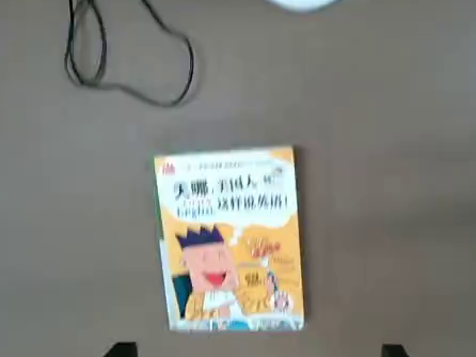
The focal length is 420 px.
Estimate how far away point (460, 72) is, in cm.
49.2
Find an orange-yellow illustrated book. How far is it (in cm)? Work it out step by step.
Position in the image: (229, 238)
Opposite edges: (224, 151), (235, 328)
Apparent size = sqrt((235 - 224)**2 + (328 - 151)**2) = 177 px
True size ~ 23.5 cm
Depth = focal length * true size / apparent size = 420 * 23.5 / 177 = 55.8 cm
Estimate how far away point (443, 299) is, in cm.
55.1
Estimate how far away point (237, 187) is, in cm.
51.3
